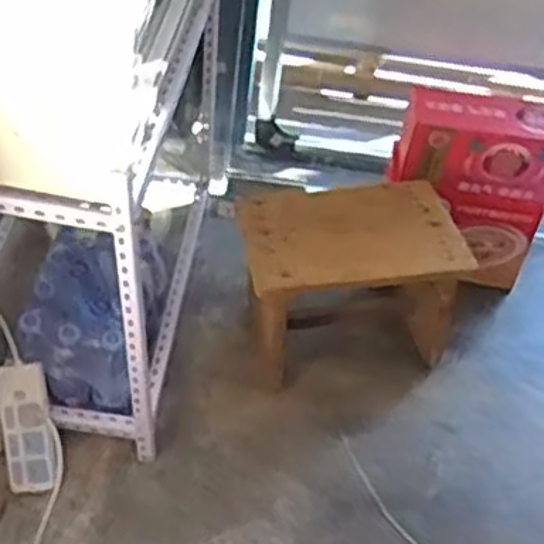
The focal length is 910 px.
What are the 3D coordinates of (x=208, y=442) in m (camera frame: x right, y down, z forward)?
(-0.102, 0.275, 1.476)

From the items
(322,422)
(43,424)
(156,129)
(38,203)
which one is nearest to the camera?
(38,203)

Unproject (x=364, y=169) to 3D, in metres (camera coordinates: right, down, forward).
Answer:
(0.191, -0.212, 1.894)

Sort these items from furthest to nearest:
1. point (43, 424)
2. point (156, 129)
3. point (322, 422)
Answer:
point (322, 422), point (43, 424), point (156, 129)

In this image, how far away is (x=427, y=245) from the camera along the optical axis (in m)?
1.452

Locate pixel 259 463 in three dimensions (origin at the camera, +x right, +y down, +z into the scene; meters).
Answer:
(-0.019, 0.305, 1.462)

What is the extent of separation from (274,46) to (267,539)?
3.660 feet

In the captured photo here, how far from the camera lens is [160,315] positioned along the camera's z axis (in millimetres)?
1560

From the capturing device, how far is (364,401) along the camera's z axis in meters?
1.539

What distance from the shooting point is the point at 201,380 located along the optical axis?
5.076 feet

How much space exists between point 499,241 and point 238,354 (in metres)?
0.514

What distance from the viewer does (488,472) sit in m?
1.485

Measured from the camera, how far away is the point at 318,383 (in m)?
1.550

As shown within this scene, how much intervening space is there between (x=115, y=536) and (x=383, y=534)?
0.403 meters

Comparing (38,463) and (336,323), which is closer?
(38,463)

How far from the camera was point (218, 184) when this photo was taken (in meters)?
1.833

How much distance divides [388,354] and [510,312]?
0.266 metres

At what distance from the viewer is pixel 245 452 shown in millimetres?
1472

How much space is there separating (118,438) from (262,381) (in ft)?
0.986

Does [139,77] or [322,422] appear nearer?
[139,77]

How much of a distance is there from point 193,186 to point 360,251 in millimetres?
488

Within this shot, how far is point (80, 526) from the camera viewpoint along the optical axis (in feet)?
4.433

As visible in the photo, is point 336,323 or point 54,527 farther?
point 336,323
